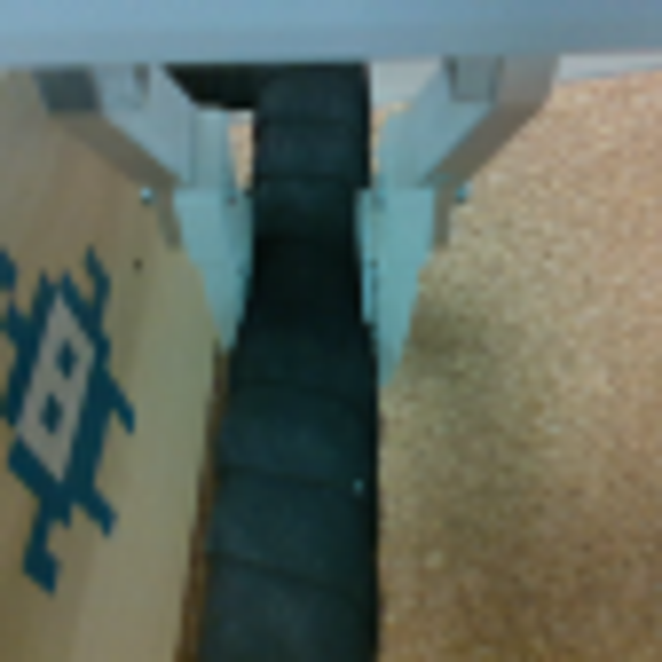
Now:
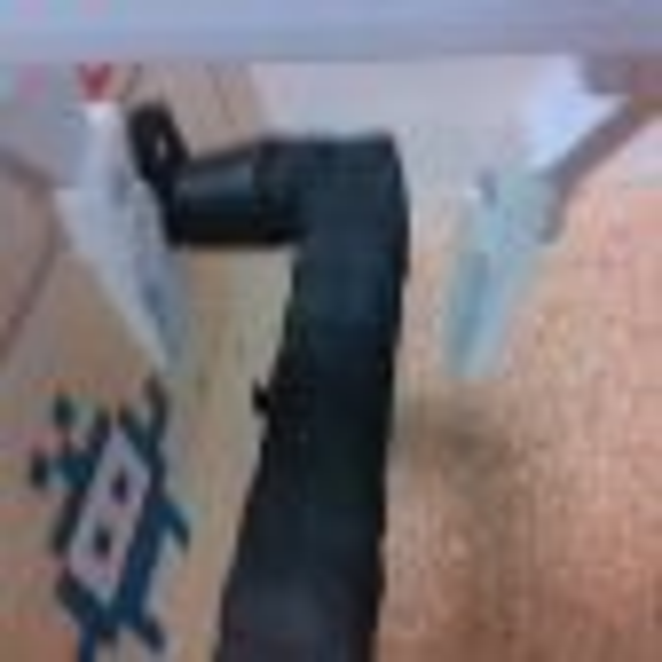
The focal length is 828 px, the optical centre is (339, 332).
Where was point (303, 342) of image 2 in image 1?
moved
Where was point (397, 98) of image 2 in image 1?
out of view
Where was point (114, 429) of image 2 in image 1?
moved
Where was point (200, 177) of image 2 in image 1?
out of view
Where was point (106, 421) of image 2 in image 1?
moved
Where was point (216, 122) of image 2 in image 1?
out of view
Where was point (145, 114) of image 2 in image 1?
out of view
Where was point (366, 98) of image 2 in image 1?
out of view
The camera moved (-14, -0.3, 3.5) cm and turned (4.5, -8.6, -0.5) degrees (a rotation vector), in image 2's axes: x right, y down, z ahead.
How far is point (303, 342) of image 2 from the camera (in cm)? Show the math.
Match in image 1: it moved, so can't triangulate
Depth by eye ≈ 18.9 cm
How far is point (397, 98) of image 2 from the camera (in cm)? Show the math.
Match in image 1: out of view, so can't triangulate
Depth by eye ≈ 40.0 cm
